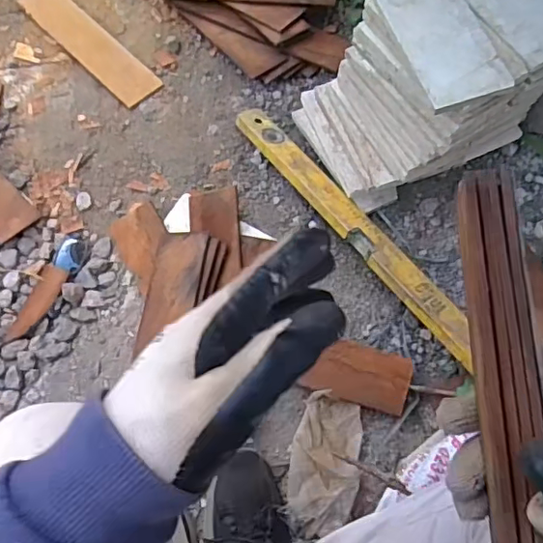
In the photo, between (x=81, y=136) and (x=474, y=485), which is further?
(x=81, y=136)

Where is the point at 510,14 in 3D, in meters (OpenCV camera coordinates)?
(0.301, -0.324, 0.687)

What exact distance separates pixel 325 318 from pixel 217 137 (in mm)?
782

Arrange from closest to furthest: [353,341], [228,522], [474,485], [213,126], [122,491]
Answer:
[122,491]
[474,485]
[228,522]
[353,341]
[213,126]

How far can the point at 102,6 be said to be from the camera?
1.115m

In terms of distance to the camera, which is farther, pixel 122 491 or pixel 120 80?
pixel 120 80

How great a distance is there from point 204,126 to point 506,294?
2.551 ft

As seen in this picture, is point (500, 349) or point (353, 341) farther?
point (353, 341)

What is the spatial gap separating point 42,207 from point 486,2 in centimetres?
72.5

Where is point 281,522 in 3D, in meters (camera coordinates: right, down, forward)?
(0.013, 0.318, 0.711)

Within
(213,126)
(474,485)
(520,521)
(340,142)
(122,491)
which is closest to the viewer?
(122,491)

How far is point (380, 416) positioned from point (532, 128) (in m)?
0.496

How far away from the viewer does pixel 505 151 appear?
0.871 m

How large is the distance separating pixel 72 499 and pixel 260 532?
47.4 centimetres

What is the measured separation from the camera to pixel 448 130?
0.680 metres

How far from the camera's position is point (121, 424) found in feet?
0.736

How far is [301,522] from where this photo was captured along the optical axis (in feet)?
2.277

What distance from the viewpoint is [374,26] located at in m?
0.709

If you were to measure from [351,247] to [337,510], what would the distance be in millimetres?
367

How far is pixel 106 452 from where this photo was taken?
222 millimetres

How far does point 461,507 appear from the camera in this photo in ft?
1.100

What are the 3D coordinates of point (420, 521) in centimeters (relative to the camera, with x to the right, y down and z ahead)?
(12.6, 21.0, 46.6)

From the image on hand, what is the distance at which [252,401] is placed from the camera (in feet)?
0.727
